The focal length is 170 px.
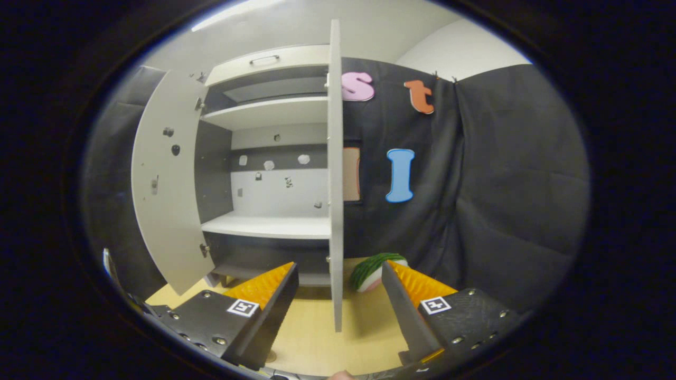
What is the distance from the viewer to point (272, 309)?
72mm

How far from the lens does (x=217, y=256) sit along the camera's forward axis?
0.54m

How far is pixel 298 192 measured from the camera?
0.72 meters

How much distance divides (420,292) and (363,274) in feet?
2.19

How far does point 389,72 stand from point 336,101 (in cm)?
93.8

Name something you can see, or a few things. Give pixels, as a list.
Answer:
- dark cloth wall (501, 184)

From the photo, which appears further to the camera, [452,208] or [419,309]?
[452,208]

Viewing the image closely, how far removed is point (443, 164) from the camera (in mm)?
824

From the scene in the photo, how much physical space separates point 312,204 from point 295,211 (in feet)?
0.29

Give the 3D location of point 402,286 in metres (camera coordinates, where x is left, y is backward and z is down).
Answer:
(-0.044, -0.094, 0.072)

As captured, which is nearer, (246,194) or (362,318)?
(362,318)

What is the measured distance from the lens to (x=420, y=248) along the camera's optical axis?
3.137ft

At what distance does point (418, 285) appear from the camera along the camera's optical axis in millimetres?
93

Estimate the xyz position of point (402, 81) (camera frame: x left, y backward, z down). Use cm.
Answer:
(-38.2, -74.5, -76.4)

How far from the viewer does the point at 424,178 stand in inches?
34.30

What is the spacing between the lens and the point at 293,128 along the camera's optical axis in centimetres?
67.0

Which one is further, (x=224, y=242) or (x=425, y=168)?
(x=425, y=168)

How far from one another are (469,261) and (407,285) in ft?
3.66
